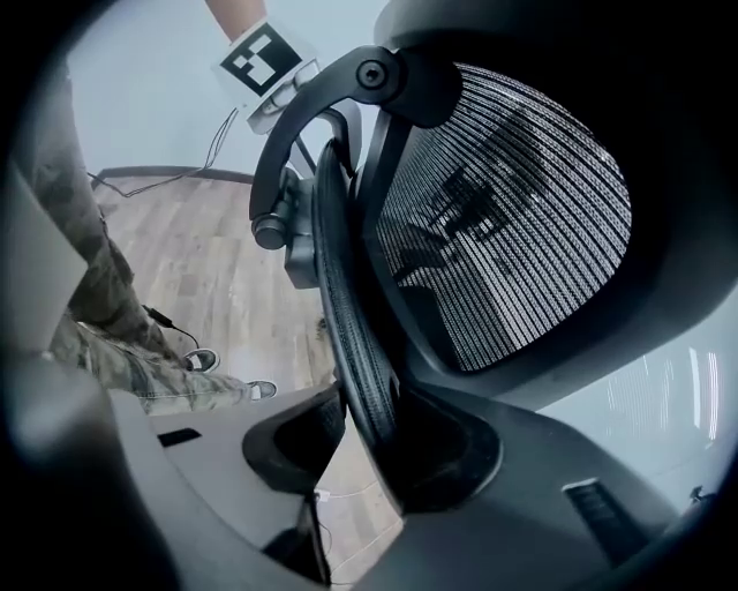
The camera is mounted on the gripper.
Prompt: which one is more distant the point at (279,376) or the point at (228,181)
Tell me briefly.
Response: The point at (228,181).

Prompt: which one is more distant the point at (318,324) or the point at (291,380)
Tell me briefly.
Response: The point at (318,324).

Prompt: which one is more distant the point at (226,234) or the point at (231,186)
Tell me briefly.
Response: The point at (231,186).

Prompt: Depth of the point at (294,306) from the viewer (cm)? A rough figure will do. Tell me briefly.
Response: That's 95 cm.

